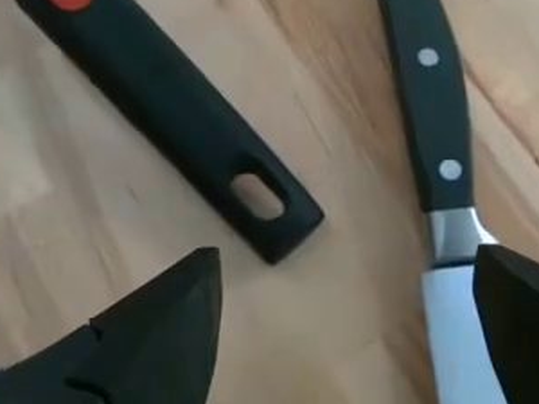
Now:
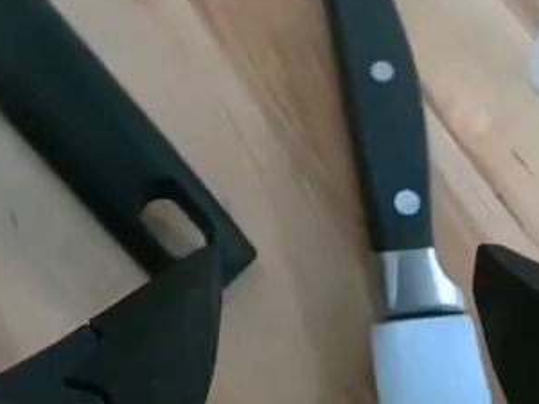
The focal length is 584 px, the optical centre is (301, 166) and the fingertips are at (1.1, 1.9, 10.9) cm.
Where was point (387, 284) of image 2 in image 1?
[435, 238]
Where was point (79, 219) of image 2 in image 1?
[182, 190]
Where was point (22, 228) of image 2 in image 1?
[139, 198]
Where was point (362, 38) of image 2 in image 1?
[409, 29]
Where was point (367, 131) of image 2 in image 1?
[415, 111]
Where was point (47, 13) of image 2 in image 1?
[150, 27]
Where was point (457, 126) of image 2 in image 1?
[499, 100]
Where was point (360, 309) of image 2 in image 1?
[414, 258]
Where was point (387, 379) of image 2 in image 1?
[436, 320]
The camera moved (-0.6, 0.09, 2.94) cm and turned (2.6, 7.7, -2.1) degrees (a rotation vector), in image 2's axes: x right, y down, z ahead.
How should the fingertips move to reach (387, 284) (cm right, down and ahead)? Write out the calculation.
Same point in image 1: (435, 238)
Lens distortion: small
Without the rotation = (435, 238) rotated by (-2.6, -7.7, 2.1) degrees = (352, 267)
Disparity in x = 352 - 387 = -35 px
Pixels from centre = 352 - 301 = 51 px
Depth = (focal length · move right - pixels from centre · move ahead) / disparity = (584 · (-0.6) - 51 · 2.94) / (-35) = (-350.4 - 149.94) / (-35) = -500.34 / (-35) = 14.3 cm
Right of the camera = (x - centre x) · depth / focal length = (387 - 301) · 14.3 / 584 = 2.1 cm
Down from the camera = (y - centre y) · depth / focal length = (284 - 166) · 14.3 / 584 = 2.9 cm
Offset = (right, down, depth) - fingertips = (2.1, 2.9, 14.3) - (1.1, 1.9, 10.9) = (1.0, 1.0, 3.4) cm
Is that point where the fingertips would close? no
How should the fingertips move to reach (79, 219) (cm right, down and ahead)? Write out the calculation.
Same point in image 1: (182, 190)
Lens distortion: small
Without the rotation = (182, 190) rotated by (-2.6, -7.7, 2.1) degrees = (96, 212)
Disparity in x = 96 - 79 = 17 px
Pixels from centre = 96 - 301 = -205 px
Depth = (focal length · move right - pixels from centre · move ahead) / disparity = (584 · (-0.6) - (-205) · 2.94) / 17 = (-350.4 - (-602.7)) / 17 = 252.3 / 17 = 14.8 cm
Right of the camera = (x - centre x) · depth / focal length = (79 - 301) · 14.8 / 584 = -5.6 cm
Down from the camera = (y - centre y) · depth / focal length = (219 - 166) · 14.8 / 584 = 1.3 cm
Offset = (right, down, depth) - fingertips = (-5.6, 1.3, 14.8) - (1.1, 1.9, 10.9) = (-6.7, -0.6, 3.9) cm
Is that point where the fingertips would close? no
